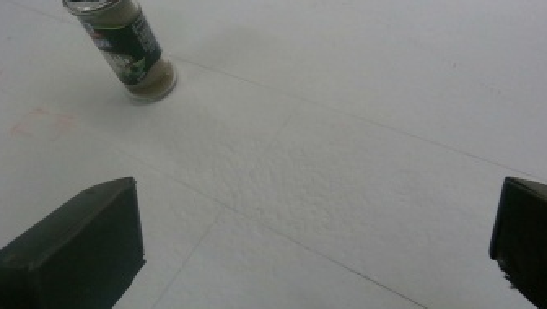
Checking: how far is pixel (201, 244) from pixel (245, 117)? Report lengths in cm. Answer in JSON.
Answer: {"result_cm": 9.2}
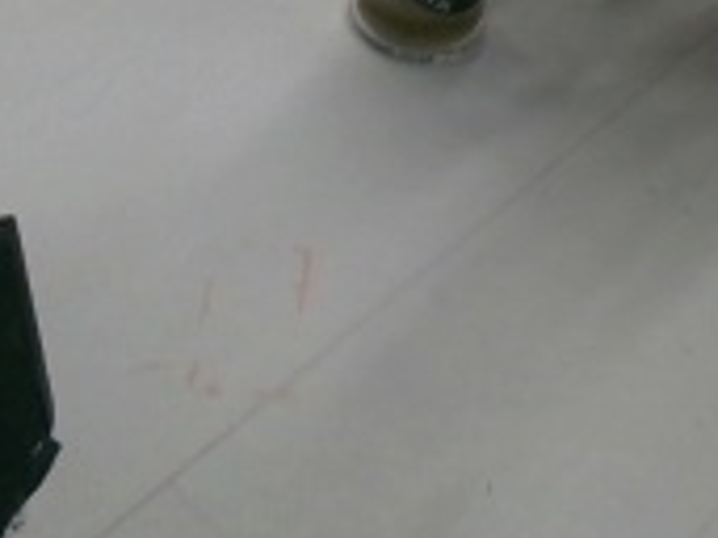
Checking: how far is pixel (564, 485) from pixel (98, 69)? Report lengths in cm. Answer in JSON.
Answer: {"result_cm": 16.8}
